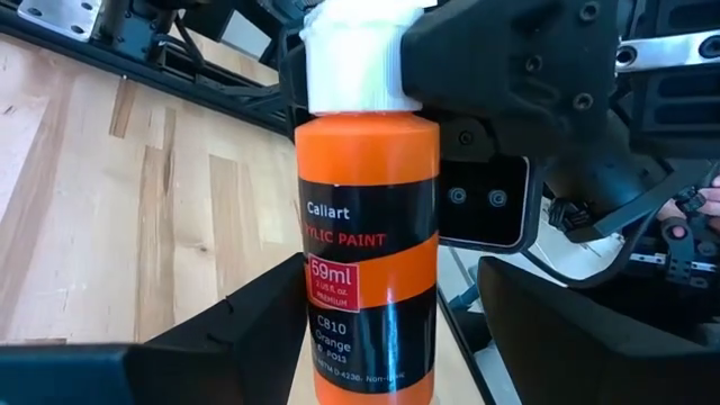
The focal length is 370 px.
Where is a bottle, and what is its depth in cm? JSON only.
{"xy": [368, 145], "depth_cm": 7.5}
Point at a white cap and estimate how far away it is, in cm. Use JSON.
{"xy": [351, 34], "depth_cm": 7.5}
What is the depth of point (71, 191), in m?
0.259
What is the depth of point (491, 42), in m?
0.084
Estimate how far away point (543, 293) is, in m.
0.078
